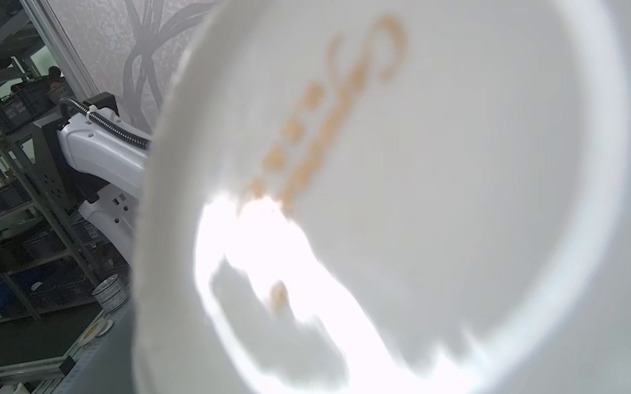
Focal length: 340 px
Q1. does the spot at [280, 347] sit closer to the lens than the spot at [86, 9] does
A1. Yes.

Q2. Camera-to-spot at [80, 84] range (inches)? Digits only.
A2. 26.5

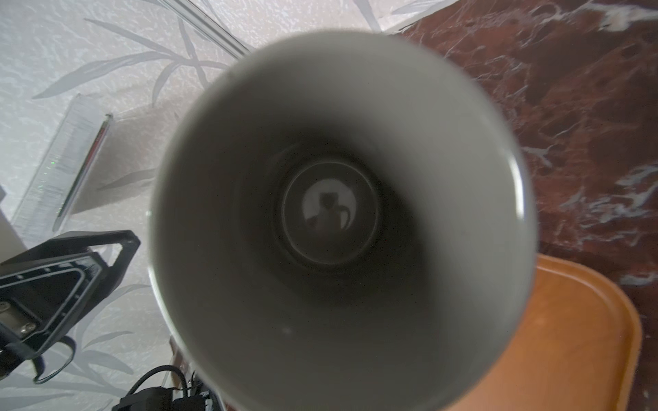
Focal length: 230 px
Q3. does the spot at [49, 276] sit closer to the lens than the spot at [533, 148] does
A3. Yes.

Q4. Camera-to-spot at [200, 21] range (inches)? Digits only.
A4. 23.7

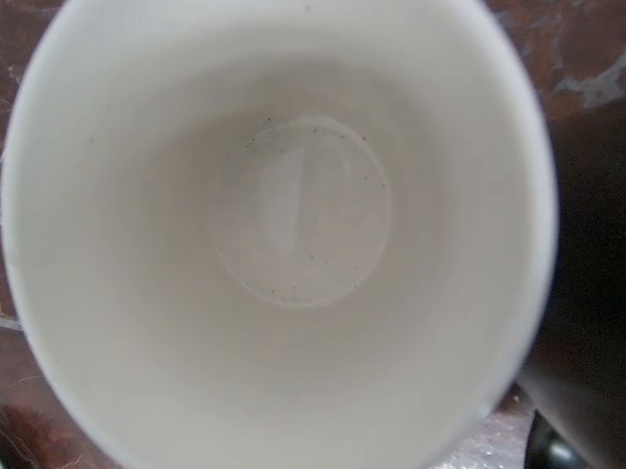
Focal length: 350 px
Q5. Camera-to-spot at [36, 37] range (inches)? Digits only.
A5. 5.6

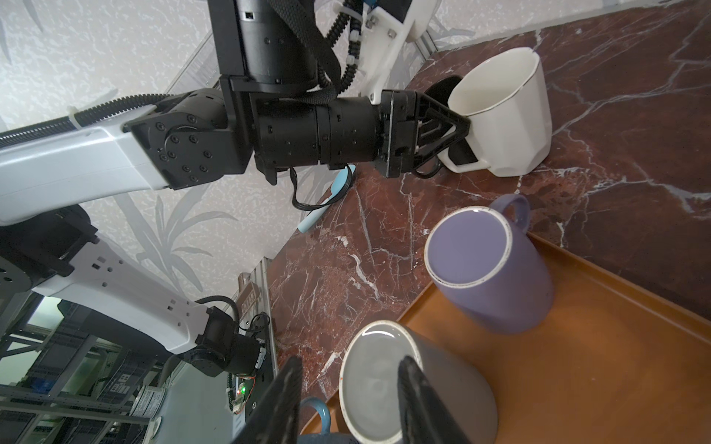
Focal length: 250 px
Q6. Camera-to-spot at [618, 342] range (inches)? Digits only.
A6. 7.2

